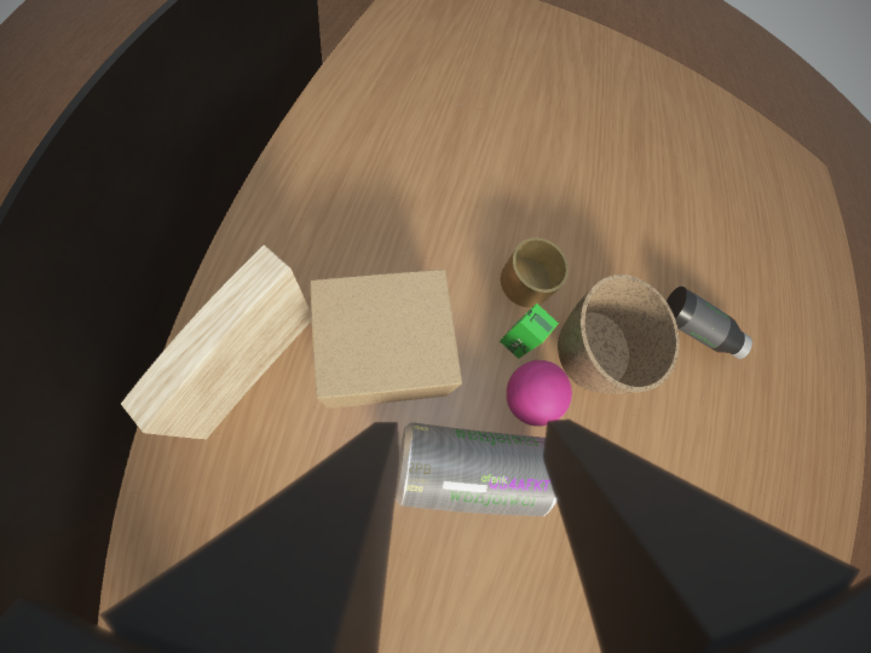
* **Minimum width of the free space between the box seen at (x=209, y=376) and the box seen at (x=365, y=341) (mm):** 8 millimeters
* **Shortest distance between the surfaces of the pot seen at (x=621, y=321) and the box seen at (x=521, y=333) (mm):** 17 millimeters
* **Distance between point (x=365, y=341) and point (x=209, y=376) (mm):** 114 millimeters
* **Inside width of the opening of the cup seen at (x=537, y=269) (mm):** 49 millimeters
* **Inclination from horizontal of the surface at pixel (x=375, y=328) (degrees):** 0 deg
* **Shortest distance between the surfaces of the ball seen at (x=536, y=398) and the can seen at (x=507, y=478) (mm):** 9 millimeters
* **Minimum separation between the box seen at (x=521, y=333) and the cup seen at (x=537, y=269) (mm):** 20 millimeters
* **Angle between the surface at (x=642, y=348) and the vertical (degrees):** 10 deg
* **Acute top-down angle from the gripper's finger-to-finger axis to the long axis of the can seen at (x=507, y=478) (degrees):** 7 deg
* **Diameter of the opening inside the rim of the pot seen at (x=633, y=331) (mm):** 96 millimeters
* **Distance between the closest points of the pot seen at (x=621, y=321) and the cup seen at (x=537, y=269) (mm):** 21 millimeters
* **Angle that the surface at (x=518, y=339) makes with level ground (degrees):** 90 deg
